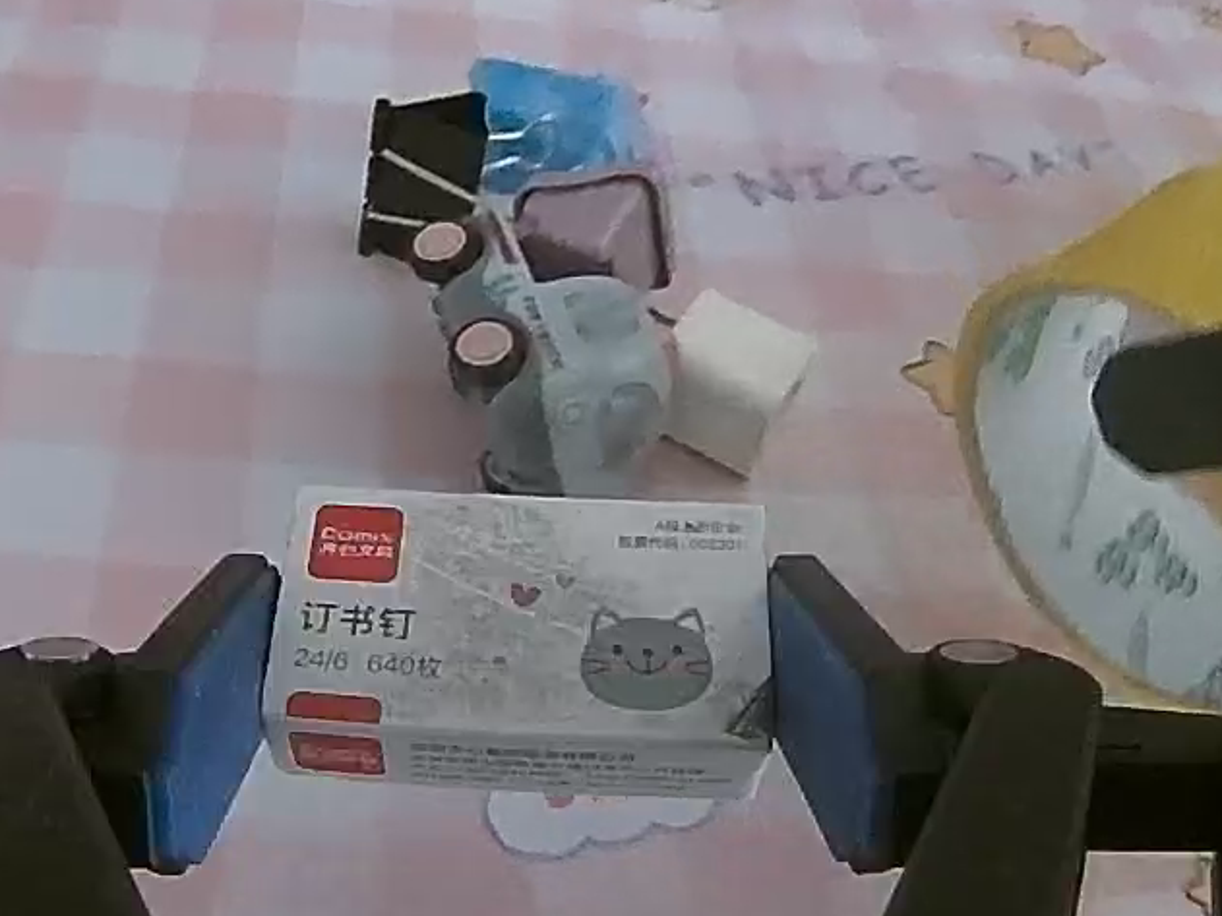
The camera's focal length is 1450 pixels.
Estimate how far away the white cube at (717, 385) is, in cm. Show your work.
Physical size ≈ 3.3 cm
Endpoints: (685, 450), (755, 310)
Size in the image = √((755 − 685)² + (450 − 310)²) = 157 px
Distance = focal length × physical size ÷ size in the image = 1450 × 3.3 ÷ 157 = 30.5 cm
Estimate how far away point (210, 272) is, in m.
0.330
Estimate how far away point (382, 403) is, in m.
0.306
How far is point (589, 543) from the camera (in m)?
0.152
